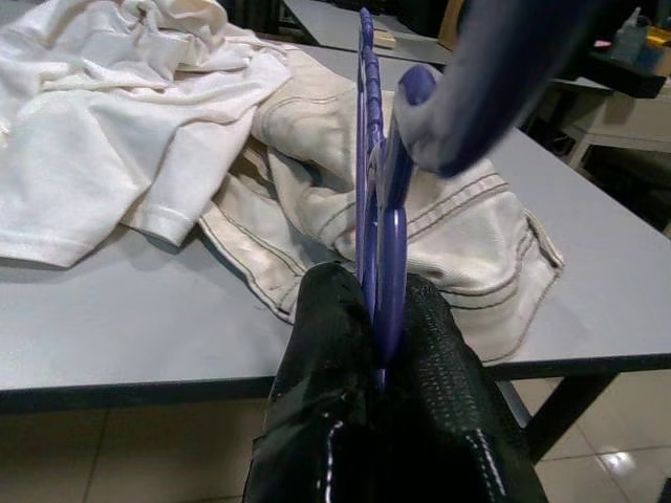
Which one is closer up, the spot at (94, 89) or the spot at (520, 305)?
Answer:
the spot at (520, 305)
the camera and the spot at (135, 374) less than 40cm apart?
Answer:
yep
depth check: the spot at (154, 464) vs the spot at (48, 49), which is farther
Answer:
the spot at (154, 464)
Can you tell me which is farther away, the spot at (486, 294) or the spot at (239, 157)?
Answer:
the spot at (239, 157)
